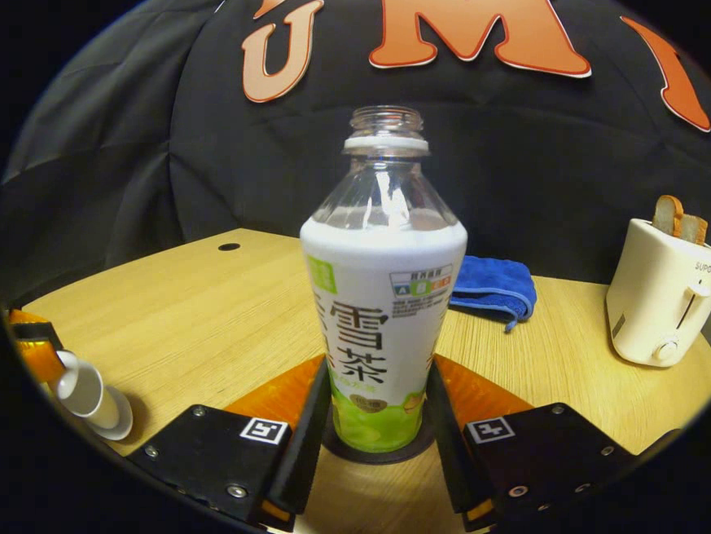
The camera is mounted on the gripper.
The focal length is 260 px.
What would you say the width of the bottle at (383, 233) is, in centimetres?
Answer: 4.8 centimetres
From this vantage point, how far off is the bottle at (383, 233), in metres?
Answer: 0.071 metres
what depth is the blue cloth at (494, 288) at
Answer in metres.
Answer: 0.263 metres
